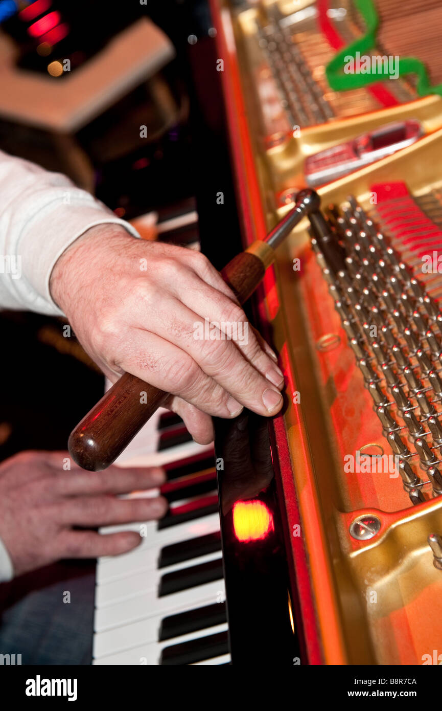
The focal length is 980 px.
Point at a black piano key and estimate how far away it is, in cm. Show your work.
Pixel: (192, 621)
Endpoints: (160, 631), (226, 610)
Span in the image = sqrt((226 - 160)^2 + (631 - 610)^2) = 69 px
Physical span: about 7.2 cm
Depth = focal length * physical span / span in the image = 980 * 7.2 / 69 = 102.3 cm
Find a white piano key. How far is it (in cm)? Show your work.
Pixel: (155, 649)
Endpoints: (94, 663), (227, 628)
Span in the image = sqrt((227 - 94)^2 + (663 - 628)^2) = 138 px
Physical span: about 14.5 cm
Depth = focal length * physical span / span in the image = 980 * 14.5 / 138 = 103.0 cm
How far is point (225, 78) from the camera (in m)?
1.30
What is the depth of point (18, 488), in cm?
124.7
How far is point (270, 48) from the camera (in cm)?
140.6
